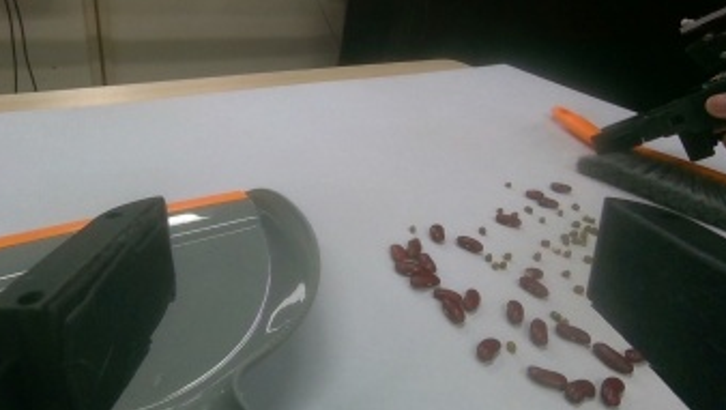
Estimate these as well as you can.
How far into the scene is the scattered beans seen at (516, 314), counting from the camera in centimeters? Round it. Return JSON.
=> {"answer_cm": 24}
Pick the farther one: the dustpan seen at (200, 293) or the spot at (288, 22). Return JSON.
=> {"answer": "spot at (288, 22)"}
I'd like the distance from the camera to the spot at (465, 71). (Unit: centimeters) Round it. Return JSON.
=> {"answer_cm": 64}
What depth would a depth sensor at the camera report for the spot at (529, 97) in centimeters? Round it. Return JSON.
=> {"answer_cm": 58}
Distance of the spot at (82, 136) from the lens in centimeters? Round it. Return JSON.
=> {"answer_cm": 32}
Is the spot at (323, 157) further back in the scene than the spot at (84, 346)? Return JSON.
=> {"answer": true}
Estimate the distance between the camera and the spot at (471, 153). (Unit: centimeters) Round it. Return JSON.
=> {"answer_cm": 41}
